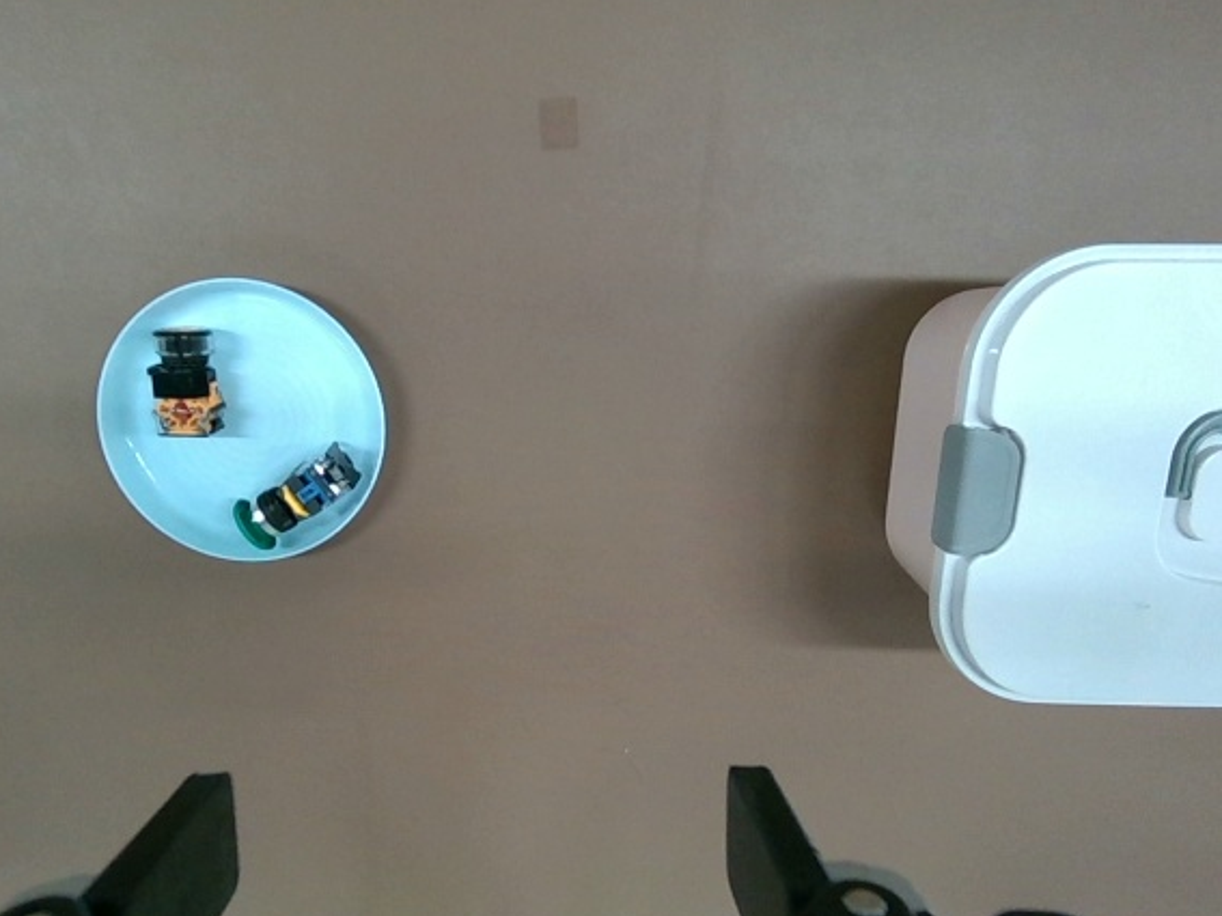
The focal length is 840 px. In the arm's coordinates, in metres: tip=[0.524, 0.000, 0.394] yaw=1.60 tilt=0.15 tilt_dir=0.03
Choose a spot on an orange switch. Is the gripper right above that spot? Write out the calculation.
Orange switch: pixel (184, 389)
Where the gripper would land: (522, 420)
Gap right in the picture: about -0.208 m
Gap up in the picture: about 0.031 m
Picture right, in the arm's axes = (cos(yaw), sin(yaw)) = (cos(1.60), sin(1.60)) = (-0.029, 1.000)
Picture up, in the arm's axes = (-sin(yaw), cos(yaw)) = (-1.000, -0.029)
Move = gap right * picture right + gap up * picture up = -0.208 * (-0.029, 1.000) + 0.031 * (-1.000, -0.029) = (-0.025, -0.209) m
New position = tip + move = (0.524, 0.000) + (-0.025, -0.209) = (0.499, -0.209) m
Distance to move = sqrt((-0.025)^2 + (-0.209)^2) = 0.210 m
Lined up (within 0.02 m)? 0.210 >= 0.02, so no
